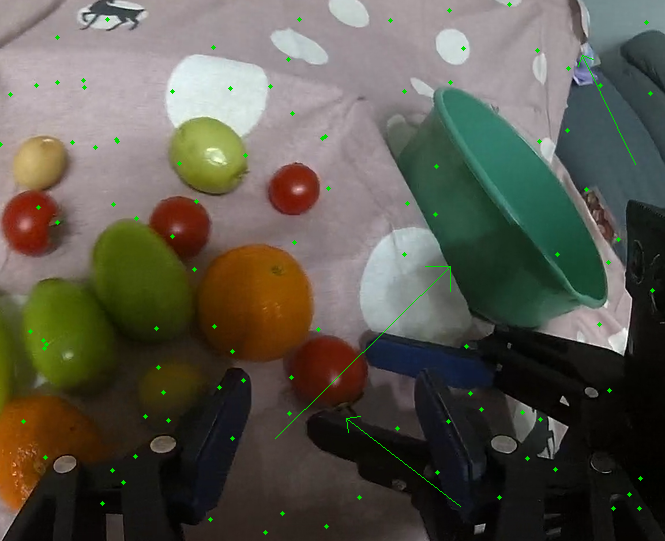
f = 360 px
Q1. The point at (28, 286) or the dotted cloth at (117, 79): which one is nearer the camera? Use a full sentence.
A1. Between the dotted cloth at (117, 79) and the point at (28, 286), the nearer to the camera turns out to be the point at (28, 286).

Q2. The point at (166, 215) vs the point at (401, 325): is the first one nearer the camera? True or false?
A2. true

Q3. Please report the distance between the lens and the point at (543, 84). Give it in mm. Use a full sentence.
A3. Relative to the camera, the point at (543, 84) sits at a depth of 535mm.

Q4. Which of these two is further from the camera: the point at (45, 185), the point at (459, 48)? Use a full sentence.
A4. Depth comparison of the point at (45, 185) and the point at (459, 48): the farther is the point at (459, 48).

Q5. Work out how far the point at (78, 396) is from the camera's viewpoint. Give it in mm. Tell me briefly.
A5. From the lens, the point at (78, 396) is about 99mm away.

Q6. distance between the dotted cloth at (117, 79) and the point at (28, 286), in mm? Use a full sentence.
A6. Between the dotted cloth at (117, 79) and the point at (28, 286), the distance is 129mm.

